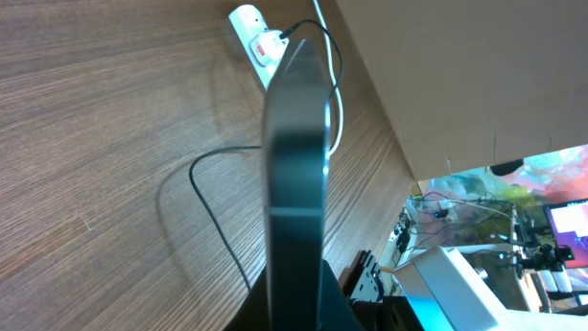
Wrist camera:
> please estimate depth for the point at (456,129)
Roughly is fine.
~811 mm
> Depth reading at the point at (301,191)? Roughly is fine.
~53 mm
> Give me the depth of the point at (571,182). Roughly is fine.
~1953 mm
> Need the closer of the point at (346,230) and the point at (212,101) to the camera.
The point at (212,101)
> Depth difference? the point at (419,152) vs. the point at (327,60). Roughly is fine.
~179 mm
> How far does the point at (212,101) sit from the point at (419,152)? Roughly is fine.
~654 mm
